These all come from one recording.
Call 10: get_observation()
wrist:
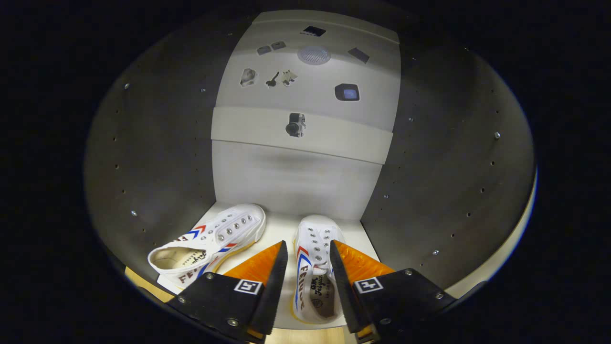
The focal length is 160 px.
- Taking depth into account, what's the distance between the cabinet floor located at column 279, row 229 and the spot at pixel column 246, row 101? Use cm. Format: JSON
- {"estimate_cm": 27.9}
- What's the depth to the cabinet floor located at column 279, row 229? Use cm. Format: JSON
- {"estimate_cm": 28.0}
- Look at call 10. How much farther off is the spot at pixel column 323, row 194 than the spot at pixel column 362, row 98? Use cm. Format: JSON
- {"estimate_cm": 7.0}
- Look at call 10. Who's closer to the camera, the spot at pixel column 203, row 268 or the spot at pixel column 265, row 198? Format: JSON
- {"estimate": "spot at pixel column 203, row 268"}
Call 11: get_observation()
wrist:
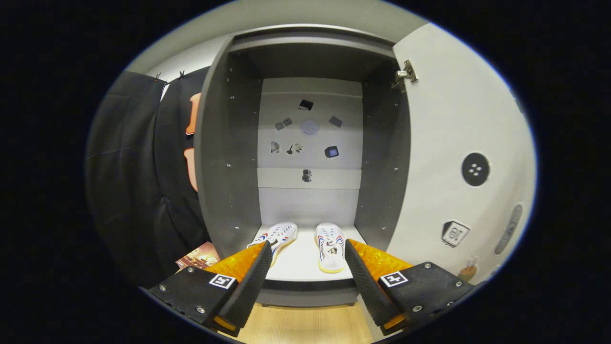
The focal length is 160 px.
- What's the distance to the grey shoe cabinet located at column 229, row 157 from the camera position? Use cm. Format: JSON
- {"estimate_cm": 28.7}
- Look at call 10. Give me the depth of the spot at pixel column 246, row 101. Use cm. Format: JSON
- {"estimate_cm": 23.0}
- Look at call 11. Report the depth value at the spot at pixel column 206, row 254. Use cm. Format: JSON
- {"estimate_cm": 48.7}
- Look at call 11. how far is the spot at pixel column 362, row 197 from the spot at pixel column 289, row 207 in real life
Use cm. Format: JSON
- {"estimate_cm": 24.7}
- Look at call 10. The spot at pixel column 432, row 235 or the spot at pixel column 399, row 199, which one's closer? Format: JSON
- {"estimate": "spot at pixel column 432, row 235"}
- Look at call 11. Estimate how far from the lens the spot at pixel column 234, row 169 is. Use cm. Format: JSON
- {"estimate_cm": 31.4}
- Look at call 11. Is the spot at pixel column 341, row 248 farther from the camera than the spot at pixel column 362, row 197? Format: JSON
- {"estimate": false}
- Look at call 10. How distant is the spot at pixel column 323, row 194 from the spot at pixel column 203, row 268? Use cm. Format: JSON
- {"estimate_cm": 25.4}
